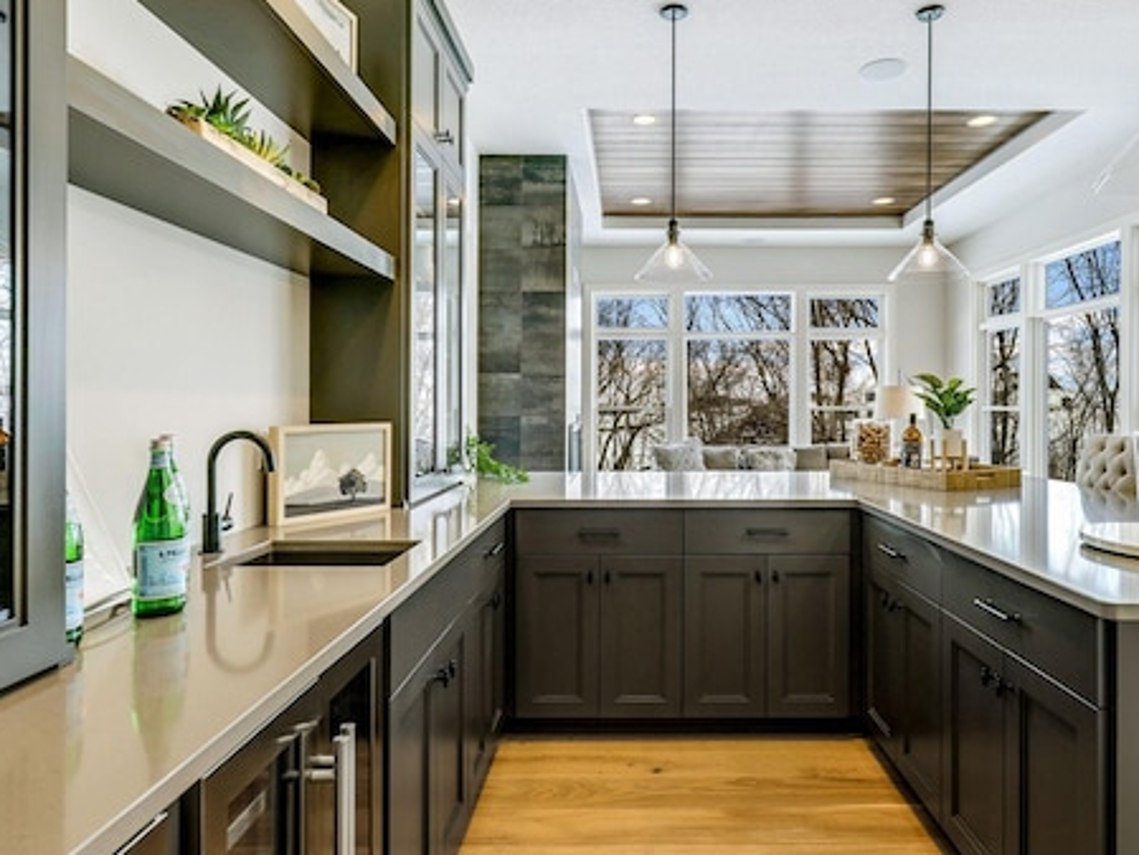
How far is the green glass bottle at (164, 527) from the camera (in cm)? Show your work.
Opposite edges: (161, 436), (160, 616)
Real span: about 28.2 cm
Span in the image = sqrt((161 - 160)^2 + (616 - 436)^2) = 180 px
Focal length: about 840 px
Distance = focal length * real span / span in the image = 840 * 28.2 / 180 = 131.6 cm
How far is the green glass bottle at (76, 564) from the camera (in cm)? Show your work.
Opposite edges: (72, 503), (74, 646)
Real span: about 18.9 cm
Span in the image = sqrt((74 - 72)^2 + (646 - 503)^2) = 143 px
Distance = focal length * real span / span in the image = 840 * 18.9 / 143 = 111.0 cm
